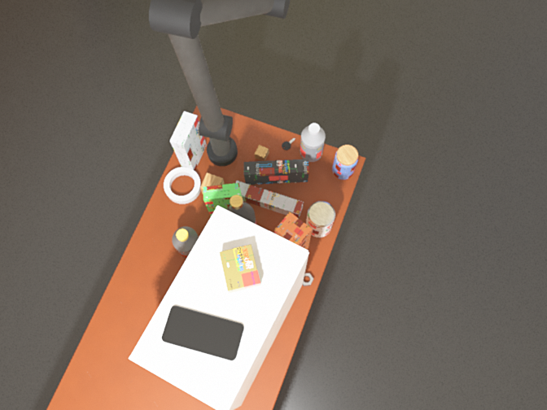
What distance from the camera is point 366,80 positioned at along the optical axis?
2415 millimetres

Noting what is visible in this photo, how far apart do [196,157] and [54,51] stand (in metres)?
1.379

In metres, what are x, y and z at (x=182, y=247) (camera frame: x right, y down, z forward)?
(-0.240, 0.113, 1.394)

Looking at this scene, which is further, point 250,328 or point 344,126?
point 344,126

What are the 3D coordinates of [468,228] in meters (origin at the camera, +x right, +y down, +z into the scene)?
(0.799, 0.095, 2.185)

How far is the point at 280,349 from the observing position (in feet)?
4.637

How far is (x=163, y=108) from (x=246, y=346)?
158.1 cm

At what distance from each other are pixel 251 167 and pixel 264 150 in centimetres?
9.8

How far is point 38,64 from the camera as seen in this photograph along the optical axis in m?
2.471

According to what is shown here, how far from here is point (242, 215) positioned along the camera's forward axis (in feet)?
4.239

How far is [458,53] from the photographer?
8.050 ft

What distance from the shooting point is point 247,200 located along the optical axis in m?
1.532

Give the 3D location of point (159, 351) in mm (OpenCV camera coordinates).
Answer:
(-228, 291, 1049)

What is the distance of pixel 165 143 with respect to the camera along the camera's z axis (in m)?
2.329

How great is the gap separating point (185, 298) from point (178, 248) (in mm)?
335

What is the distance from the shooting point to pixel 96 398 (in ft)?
4.525

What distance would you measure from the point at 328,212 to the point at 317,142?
8.06 inches

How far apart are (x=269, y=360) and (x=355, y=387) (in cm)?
72.1

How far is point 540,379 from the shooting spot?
1.994m
